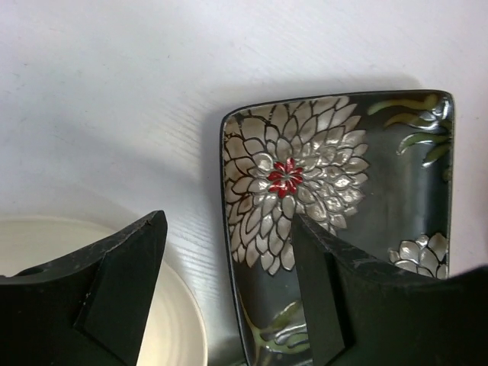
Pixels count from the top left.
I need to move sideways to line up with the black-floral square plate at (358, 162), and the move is 10 cm right.
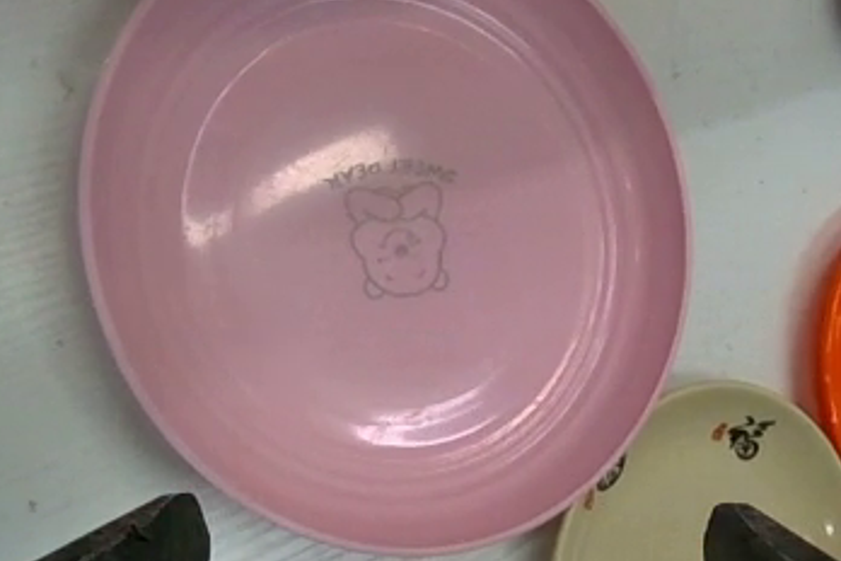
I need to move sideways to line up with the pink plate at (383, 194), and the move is 3 cm left.
